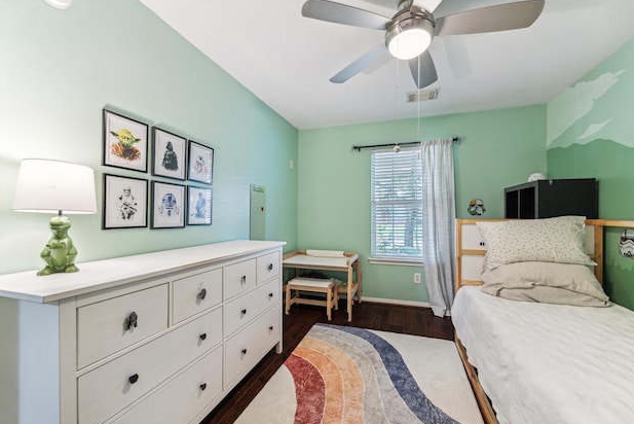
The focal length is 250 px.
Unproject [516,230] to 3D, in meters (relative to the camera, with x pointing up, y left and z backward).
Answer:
(-0.14, -1.56, -1.90)

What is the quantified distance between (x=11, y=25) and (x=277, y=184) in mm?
2338

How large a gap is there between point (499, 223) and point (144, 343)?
246 cm

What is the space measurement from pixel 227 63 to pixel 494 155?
3.13 meters

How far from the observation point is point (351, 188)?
11.7 ft

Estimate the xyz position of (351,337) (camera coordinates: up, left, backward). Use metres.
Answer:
(-1.23, -0.35, -2.41)

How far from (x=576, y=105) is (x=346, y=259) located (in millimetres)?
2751

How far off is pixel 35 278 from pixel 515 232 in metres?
2.78

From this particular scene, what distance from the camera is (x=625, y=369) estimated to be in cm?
93

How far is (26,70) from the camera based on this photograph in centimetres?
108

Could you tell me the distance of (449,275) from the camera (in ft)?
9.85

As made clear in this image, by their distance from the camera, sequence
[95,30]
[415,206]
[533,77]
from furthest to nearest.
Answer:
[415,206], [533,77], [95,30]

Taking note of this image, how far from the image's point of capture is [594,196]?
6.83 ft

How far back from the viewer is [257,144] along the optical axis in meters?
2.74

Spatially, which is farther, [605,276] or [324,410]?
[605,276]

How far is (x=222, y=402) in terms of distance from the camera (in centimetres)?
158

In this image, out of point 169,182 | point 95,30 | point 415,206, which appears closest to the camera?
point 95,30

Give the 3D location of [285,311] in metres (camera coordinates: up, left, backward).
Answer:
(-1.25, 0.40, -3.08)

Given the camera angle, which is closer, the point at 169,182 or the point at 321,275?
the point at 169,182

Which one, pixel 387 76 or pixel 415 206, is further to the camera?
pixel 415 206

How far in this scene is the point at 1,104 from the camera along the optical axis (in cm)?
101

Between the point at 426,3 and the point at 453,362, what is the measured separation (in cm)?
248

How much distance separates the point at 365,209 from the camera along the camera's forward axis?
3497 mm
